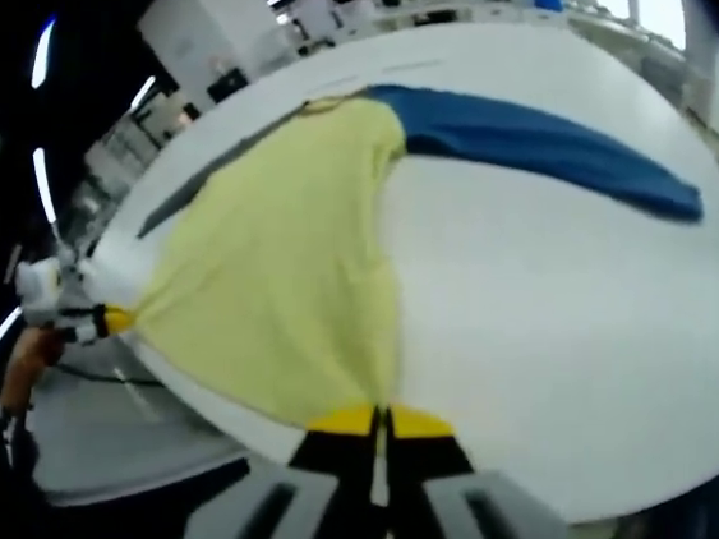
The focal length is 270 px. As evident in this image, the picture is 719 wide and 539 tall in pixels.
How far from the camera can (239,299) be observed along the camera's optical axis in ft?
0.69

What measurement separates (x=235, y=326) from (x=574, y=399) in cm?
23.5

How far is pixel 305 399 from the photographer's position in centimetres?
14.1

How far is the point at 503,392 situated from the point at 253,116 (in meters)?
0.71

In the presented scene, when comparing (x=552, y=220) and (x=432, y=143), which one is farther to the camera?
(x=432, y=143)

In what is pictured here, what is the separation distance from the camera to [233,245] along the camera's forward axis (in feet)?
0.83

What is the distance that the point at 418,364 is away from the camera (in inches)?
5.28

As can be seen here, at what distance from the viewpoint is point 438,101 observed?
0.875ft

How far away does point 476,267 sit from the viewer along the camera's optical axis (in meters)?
0.15

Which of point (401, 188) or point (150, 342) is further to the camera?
point (150, 342)

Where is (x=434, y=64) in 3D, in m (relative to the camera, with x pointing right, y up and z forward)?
(0.125, 0.368, 0.361)

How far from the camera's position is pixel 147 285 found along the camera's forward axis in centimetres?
32.2

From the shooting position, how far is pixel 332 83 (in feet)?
1.52

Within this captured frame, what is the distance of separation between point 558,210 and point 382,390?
0.538 ft

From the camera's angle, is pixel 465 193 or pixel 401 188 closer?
pixel 465 193

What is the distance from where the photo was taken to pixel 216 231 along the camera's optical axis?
0.937ft

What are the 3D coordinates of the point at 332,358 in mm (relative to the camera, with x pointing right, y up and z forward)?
(-16, -52, 152)

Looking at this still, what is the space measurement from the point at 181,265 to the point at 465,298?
32.3 cm

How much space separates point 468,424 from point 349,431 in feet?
0.21

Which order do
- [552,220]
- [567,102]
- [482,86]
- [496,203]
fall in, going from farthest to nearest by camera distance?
[482,86]
[567,102]
[496,203]
[552,220]

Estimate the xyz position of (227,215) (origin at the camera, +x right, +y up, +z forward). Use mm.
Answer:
(-159, 66, 292)

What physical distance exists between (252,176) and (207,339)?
0.21 metres

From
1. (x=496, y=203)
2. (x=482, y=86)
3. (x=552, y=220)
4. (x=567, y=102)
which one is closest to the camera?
(x=552, y=220)
